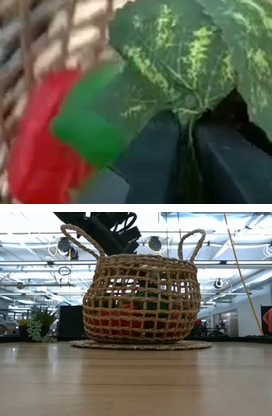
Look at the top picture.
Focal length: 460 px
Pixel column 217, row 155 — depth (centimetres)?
8.2 centimetres

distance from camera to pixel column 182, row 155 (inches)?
3.8 inches

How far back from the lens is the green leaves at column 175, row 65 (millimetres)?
98 millimetres

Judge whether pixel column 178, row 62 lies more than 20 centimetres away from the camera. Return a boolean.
false

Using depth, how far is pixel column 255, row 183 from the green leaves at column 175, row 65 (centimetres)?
3.6 centimetres

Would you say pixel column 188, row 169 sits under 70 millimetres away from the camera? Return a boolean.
false

